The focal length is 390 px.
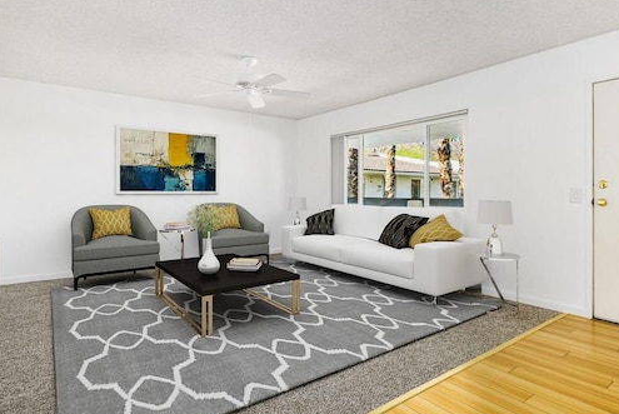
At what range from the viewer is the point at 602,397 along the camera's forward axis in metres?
2.12

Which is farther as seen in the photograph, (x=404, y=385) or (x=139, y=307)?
(x=139, y=307)

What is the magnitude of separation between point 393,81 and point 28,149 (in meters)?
4.55

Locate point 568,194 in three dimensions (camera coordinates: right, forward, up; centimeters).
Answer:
(238, 350, 12)

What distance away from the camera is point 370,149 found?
599 centimetres

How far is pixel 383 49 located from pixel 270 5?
1.31 meters

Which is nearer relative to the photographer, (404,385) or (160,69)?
(404,385)

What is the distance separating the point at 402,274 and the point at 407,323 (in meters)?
0.76

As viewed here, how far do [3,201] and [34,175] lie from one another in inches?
17.2

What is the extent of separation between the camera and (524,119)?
381 cm

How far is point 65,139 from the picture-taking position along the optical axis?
4.98m

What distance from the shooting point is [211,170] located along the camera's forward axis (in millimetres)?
6134

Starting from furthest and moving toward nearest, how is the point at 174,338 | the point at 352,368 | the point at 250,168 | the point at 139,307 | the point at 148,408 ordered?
the point at 250,168 → the point at 139,307 → the point at 174,338 → the point at 352,368 → the point at 148,408

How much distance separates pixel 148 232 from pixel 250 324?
2.36 m

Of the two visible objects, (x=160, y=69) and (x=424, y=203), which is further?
(x=424, y=203)

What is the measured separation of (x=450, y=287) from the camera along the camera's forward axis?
3729 millimetres

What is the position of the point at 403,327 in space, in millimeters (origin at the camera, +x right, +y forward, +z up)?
(752, 3117, -954)

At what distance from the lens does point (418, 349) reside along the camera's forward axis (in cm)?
273

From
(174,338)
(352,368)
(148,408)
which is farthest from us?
(174,338)

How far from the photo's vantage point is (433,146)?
16.2ft

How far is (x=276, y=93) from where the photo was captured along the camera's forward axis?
3.96m

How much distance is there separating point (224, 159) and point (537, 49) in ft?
14.8

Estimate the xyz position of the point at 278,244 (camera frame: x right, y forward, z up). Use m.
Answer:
(-0.55, 6.87, -0.65)
